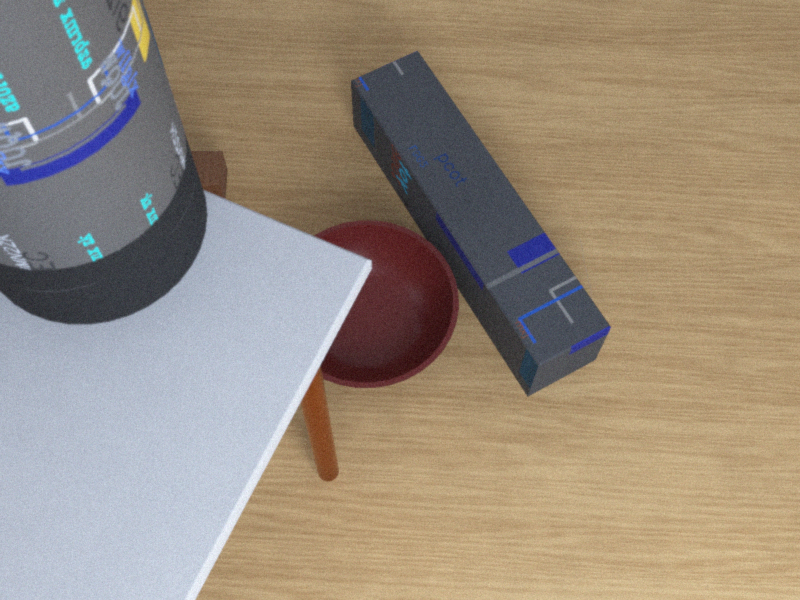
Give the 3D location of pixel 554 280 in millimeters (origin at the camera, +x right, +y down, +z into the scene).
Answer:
(78, -10, 526)

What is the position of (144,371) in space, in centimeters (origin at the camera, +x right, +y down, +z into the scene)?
(-8.1, 2.3, 32.9)

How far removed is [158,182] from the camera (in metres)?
0.296

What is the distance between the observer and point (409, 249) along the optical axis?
0.561 meters

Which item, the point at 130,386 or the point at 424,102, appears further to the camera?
the point at 424,102

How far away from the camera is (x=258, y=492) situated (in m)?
0.526

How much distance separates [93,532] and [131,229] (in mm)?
91

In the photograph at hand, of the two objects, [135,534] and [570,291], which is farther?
[570,291]

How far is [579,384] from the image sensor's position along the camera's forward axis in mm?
552

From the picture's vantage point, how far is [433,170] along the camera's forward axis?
553mm

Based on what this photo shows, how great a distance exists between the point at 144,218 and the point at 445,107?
0.299 metres

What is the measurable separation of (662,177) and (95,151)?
41.5 cm

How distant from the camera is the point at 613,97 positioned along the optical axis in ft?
2.065

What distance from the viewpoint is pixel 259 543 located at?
20.29 inches

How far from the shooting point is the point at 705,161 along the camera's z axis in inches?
24.04

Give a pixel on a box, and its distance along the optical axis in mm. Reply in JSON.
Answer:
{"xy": [477, 224], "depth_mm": 539}

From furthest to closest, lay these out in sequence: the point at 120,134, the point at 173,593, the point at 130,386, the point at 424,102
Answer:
the point at 424,102 → the point at 130,386 → the point at 173,593 → the point at 120,134

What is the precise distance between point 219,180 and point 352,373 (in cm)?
13.4
